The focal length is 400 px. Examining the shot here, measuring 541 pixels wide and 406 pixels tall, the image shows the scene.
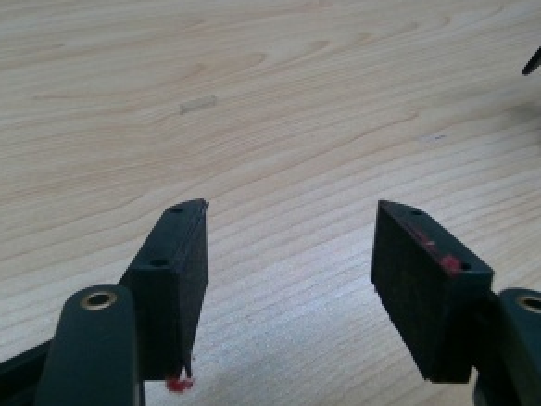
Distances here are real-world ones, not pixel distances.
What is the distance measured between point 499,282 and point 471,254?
9.5cm

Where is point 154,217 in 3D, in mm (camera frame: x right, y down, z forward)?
(-48, 6, 163)

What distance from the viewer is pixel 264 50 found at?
0.266 meters

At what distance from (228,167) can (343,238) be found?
0.062m

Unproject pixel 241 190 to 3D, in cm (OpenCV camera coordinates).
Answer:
(-1.3, -0.6, 17.8)

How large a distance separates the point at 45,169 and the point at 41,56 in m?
0.108

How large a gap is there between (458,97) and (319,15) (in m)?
0.129

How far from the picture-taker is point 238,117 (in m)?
0.214

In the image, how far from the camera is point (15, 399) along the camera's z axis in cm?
5.9

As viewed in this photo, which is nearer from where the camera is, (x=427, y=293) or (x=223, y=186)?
(x=427, y=293)

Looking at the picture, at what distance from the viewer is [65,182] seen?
17.1 cm

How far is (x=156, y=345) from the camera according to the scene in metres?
0.074

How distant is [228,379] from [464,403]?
7.2 cm

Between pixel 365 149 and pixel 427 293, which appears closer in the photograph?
pixel 427 293

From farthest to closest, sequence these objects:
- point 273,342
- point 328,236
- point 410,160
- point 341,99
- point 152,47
point 152,47, point 341,99, point 410,160, point 328,236, point 273,342

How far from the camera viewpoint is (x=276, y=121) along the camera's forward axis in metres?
0.214

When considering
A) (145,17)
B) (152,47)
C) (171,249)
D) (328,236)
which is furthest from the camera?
(145,17)

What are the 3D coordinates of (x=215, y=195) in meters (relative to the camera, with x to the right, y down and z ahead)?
(-0.024, -0.003, 0.174)

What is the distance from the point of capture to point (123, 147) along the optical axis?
0.190 meters

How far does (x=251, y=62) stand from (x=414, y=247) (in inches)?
7.96

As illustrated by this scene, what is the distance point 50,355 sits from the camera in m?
0.053

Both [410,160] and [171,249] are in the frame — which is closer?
[171,249]

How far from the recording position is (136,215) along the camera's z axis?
0.162 meters
